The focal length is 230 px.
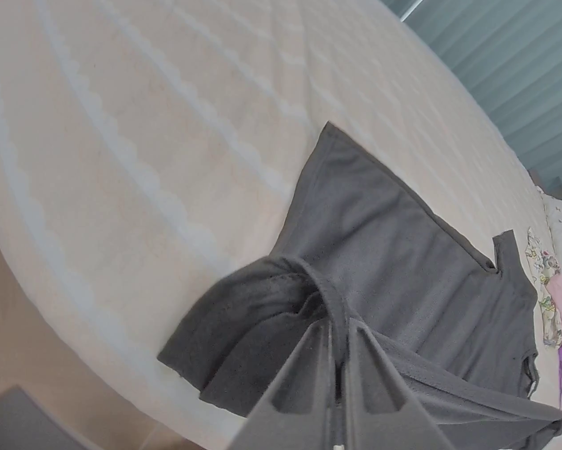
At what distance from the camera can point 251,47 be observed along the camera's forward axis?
24.4 cm

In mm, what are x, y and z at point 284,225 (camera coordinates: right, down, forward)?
(3, 1, 178)

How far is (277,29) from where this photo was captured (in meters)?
0.280

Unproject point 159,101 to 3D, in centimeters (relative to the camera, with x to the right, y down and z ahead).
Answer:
(-10.8, -10.1, 17.6)

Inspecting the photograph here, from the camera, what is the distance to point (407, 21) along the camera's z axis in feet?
3.092

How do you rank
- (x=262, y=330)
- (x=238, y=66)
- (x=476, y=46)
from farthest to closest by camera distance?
(x=476, y=46) > (x=238, y=66) > (x=262, y=330)

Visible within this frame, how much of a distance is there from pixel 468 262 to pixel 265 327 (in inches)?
11.64

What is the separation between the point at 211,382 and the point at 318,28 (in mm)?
502

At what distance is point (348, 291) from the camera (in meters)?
0.174

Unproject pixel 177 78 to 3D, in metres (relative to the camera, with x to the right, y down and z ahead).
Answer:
(-0.103, -0.132, 0.190)

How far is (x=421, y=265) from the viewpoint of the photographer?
22.0cm

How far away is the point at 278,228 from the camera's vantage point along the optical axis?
180mm

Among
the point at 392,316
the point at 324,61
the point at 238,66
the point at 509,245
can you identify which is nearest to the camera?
the point at 392,316

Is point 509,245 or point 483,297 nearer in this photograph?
point 483,297

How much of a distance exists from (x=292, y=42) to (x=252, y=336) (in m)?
0.358

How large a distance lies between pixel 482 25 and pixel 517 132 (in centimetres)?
76.1

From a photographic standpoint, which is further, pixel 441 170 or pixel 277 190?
pixel 441 170

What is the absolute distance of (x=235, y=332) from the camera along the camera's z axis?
0.134 metres

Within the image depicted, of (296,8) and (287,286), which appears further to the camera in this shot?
(296,8)

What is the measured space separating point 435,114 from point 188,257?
54.7cm

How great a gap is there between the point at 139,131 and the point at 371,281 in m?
0.224

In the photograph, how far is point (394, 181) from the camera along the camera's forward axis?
0.238m

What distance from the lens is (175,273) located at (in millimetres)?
144
